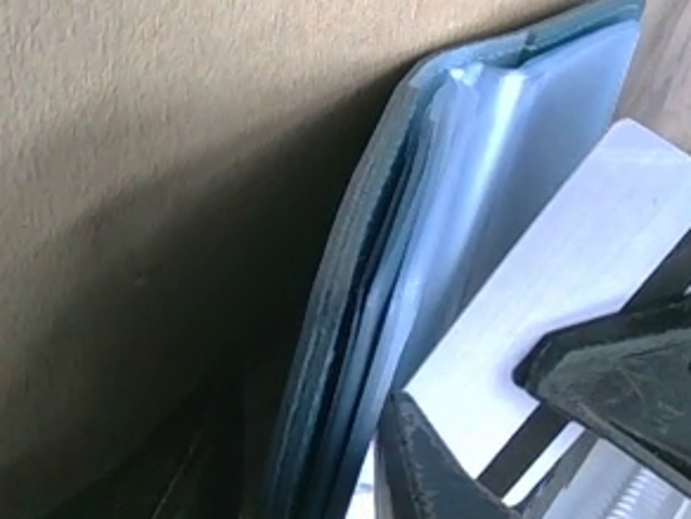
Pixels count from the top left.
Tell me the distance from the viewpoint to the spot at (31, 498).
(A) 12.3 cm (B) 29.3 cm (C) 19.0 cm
(A) 12.3 cm
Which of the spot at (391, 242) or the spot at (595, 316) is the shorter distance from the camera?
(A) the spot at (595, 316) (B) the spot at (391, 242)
(B) the spot at (391, 242)
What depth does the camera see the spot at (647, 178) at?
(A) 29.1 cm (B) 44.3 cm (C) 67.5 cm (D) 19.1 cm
(D) 19.1 cm
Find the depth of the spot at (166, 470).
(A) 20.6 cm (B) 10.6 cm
(B) 10.6 cm
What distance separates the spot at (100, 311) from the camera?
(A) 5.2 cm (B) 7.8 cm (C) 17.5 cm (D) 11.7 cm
(D) 11.7 cm
